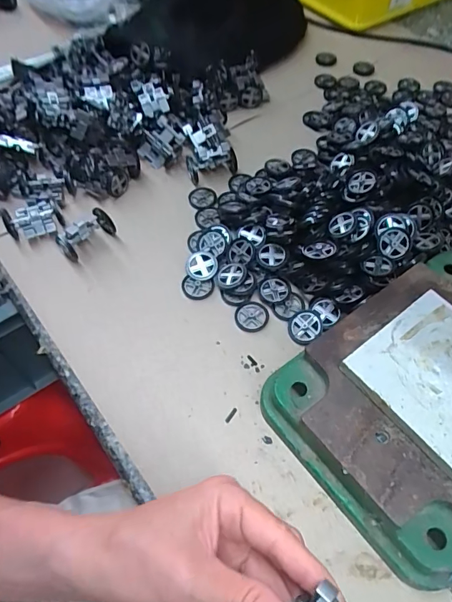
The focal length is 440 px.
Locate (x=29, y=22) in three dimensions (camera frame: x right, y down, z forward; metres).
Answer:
(-0.286, -0.407, 0.670)

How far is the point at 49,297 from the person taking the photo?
0.39 metres

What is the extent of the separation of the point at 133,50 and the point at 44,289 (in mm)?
279

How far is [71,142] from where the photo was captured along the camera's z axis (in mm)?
466

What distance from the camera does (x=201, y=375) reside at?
336 millimetres

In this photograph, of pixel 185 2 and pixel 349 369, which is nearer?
pixel 349 369

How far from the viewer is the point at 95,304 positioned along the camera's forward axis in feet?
1.24

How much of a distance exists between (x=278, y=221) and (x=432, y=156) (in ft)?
0.60

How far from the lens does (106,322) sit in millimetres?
366

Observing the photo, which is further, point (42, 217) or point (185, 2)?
point (185, 2)

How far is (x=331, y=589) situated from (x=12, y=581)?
0.554 ft

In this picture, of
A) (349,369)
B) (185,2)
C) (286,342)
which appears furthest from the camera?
(185,2)

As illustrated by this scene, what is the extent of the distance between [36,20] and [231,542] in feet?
2.44

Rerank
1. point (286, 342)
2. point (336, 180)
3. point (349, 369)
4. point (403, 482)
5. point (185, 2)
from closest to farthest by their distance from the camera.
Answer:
point (403, 482), point (349, 369), point (286, 342), point (336, 180), point (185, 2)

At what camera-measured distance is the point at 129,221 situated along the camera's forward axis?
439 millimetres

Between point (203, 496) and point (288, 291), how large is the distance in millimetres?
192

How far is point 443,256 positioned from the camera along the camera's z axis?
1.180 feet

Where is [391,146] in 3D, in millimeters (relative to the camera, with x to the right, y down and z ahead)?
(165, -153, 429)

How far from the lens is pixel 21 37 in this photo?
68.9 cm

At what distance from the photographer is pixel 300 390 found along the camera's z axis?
0.978 feet

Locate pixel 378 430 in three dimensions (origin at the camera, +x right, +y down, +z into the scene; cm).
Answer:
(9.5, 8.2, 26.5)

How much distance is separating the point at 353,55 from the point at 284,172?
10.57 inches

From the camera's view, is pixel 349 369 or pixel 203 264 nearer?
pixel 349 369
